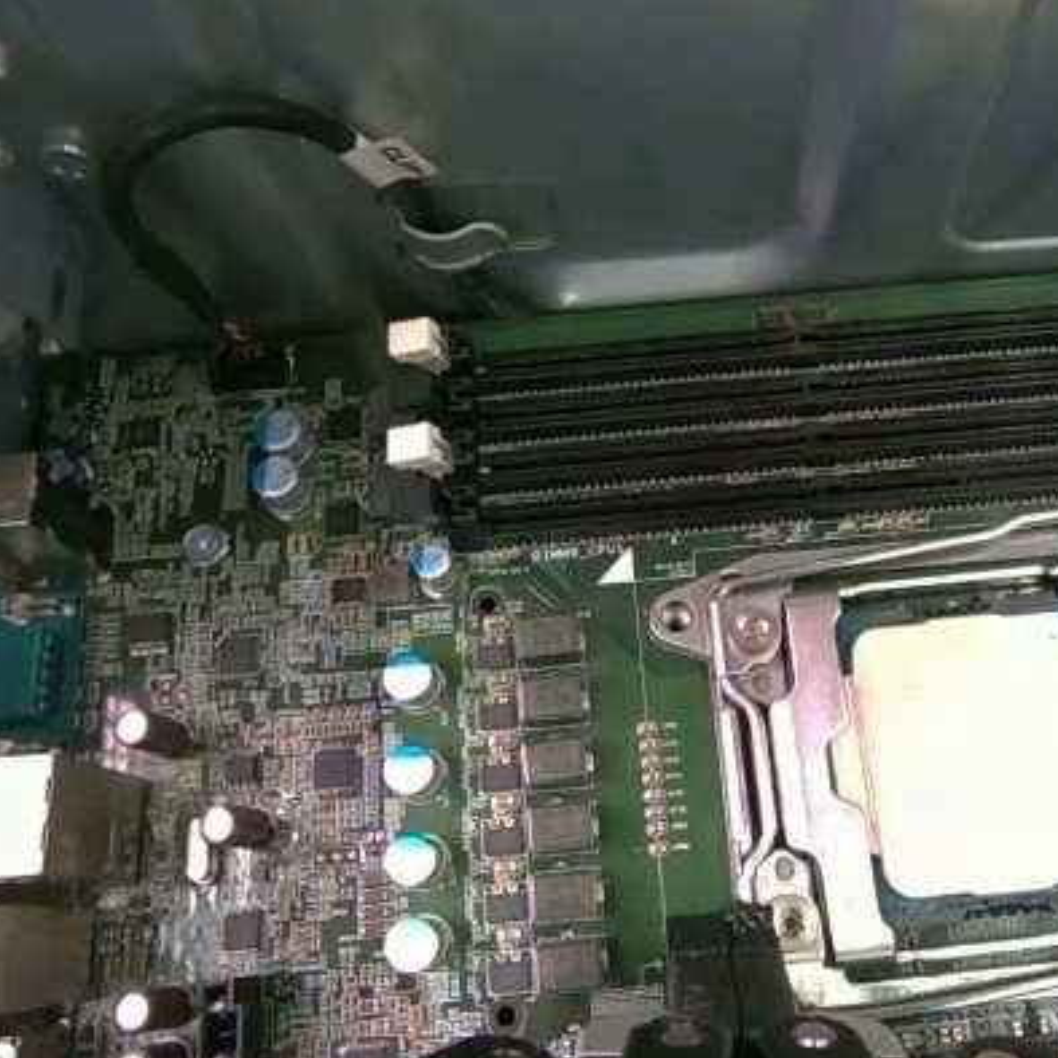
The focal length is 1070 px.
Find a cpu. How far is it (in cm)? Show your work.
Location: (997, 753)
Edge pixels: (977, 613), (995, 891)
Span in the image = sqrt((995 - 977)^2 + (891 - 613)^2) = 279 px
True span ≈ 4.4 cm
Distance from the camera = focal length * true span / span in the image = 1070 * 4.4 / 279 = 16.9 cm
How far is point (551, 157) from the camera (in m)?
0.17
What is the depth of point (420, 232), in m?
0.18
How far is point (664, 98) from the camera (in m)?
0.16
